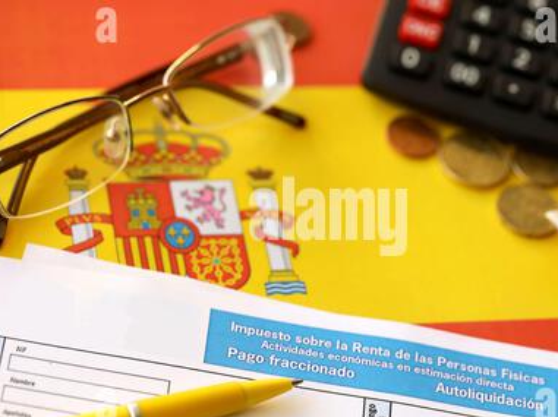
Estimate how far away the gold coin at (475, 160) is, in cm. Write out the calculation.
Edges: (440, 160), (511, 160)
True size: about 2.3 cm
Size in the image = 511 - 440 = 71 px
Focal length: about 1510 px
Distance = focal length * true size / size in the image = 1510 * 2.3 / 71 = 48.9 cm
